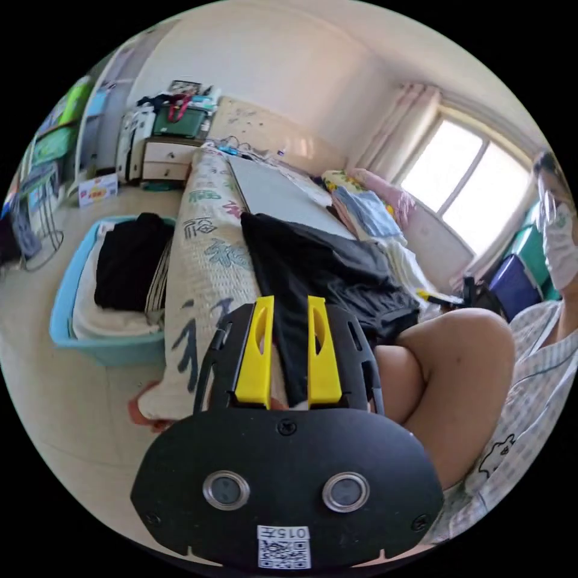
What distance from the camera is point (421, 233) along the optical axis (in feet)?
5.64

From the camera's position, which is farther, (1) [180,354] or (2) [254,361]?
(1) [180,354]

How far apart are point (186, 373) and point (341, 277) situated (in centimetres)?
33.0

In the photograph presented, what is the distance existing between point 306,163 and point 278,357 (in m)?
3.03

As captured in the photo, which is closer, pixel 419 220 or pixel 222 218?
pixel 222 218

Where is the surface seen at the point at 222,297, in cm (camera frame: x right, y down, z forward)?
(-9.6, 0.4, 22.6)

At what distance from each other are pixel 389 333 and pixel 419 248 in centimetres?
209.7

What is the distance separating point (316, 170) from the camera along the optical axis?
2.41m

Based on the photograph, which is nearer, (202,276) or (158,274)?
(202,276)

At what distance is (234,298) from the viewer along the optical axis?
0.23 meters

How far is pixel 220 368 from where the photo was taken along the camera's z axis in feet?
0.23

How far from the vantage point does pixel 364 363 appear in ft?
0.24

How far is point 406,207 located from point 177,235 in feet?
7.29

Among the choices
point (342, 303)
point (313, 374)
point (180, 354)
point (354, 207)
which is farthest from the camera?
point (354, 207)

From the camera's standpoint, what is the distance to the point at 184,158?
117.4 cm

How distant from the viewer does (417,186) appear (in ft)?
5.96

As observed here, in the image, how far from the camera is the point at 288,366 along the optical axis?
0.20 meters

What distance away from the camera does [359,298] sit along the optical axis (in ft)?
1.18

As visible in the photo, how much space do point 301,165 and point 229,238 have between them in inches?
108.66

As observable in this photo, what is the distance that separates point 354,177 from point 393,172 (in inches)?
29.66

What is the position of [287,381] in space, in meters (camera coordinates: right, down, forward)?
(-0.004, 0.107, 0.192)

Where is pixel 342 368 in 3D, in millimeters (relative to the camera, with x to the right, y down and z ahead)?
(24, 33, 70)

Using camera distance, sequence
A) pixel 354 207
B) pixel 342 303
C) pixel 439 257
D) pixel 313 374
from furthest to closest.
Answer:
pixel 439 257
pixel 354 207
pixel 342 303
pixel 313 374
